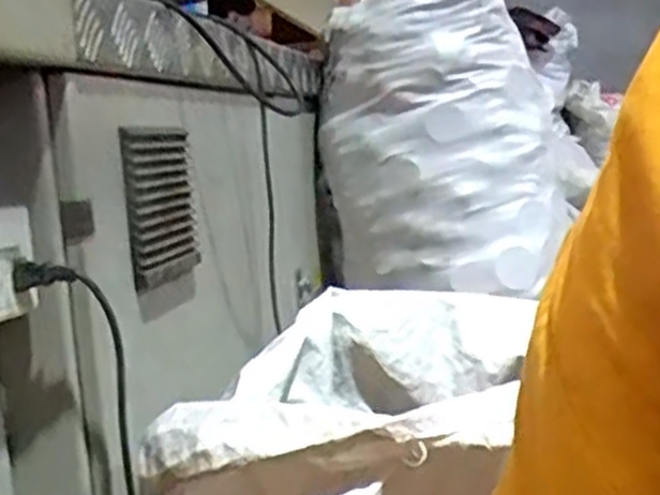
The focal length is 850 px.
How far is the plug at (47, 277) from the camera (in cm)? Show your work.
Endpoints: (13, 283), (75, 271)
Real span: about 5.1 cm
Span in the image = sqrt((75 - 13)^2 + (283 - 271)^2) = 63 px
Depth = focal length * real span / span in the image = 850 * 5.1 / 63 = 68.8 cm
